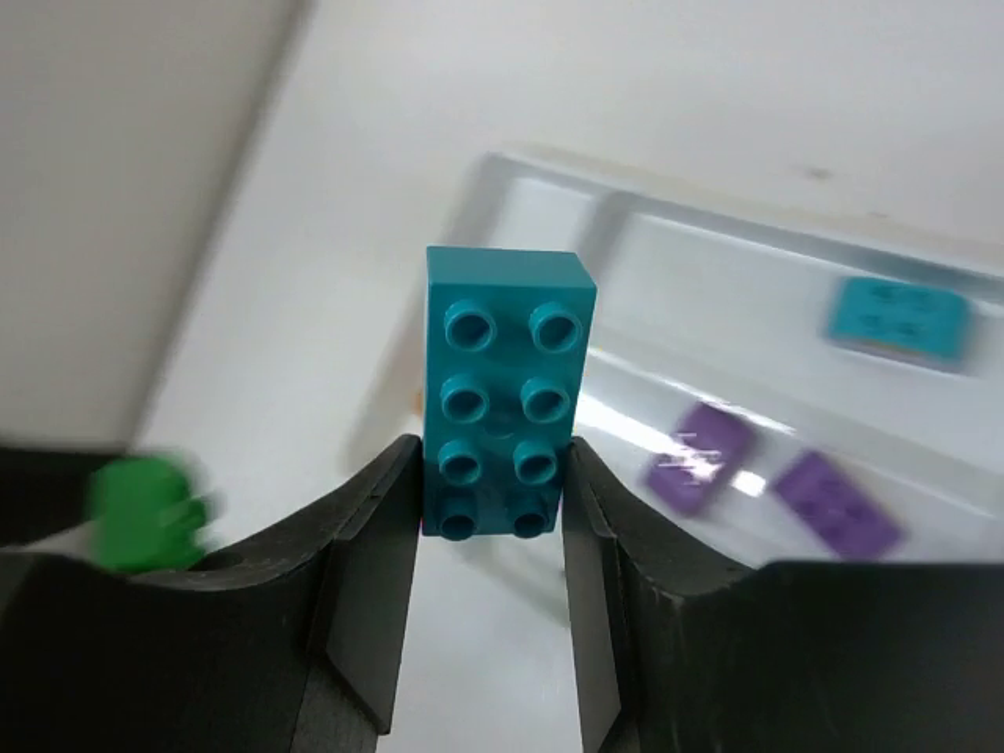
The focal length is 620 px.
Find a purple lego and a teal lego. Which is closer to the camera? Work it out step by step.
Purple lego: at (821, 494), depth ≈ 31.3 cm
Teal lego: at (510, 312), depth ≈ 11.8 cm
Compare the depths: 11.8 < 31.3
Closer to the camera: teal lego
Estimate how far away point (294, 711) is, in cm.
6.8
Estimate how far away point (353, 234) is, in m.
0.55
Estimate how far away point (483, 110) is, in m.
0.50
